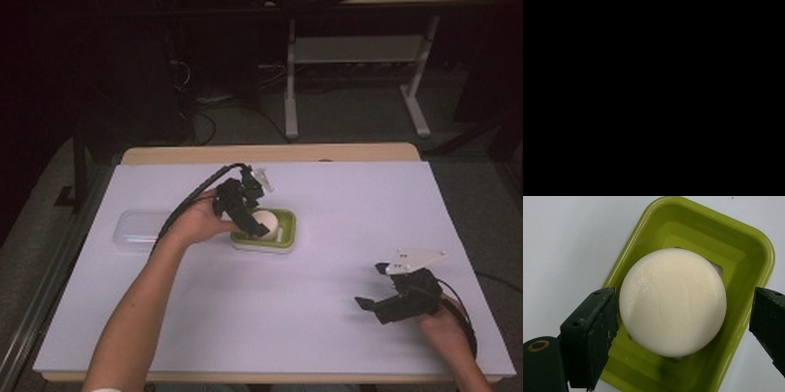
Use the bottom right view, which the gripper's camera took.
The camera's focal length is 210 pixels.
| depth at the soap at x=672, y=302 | 4.8 inches |
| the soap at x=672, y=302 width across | 2.6 inches |
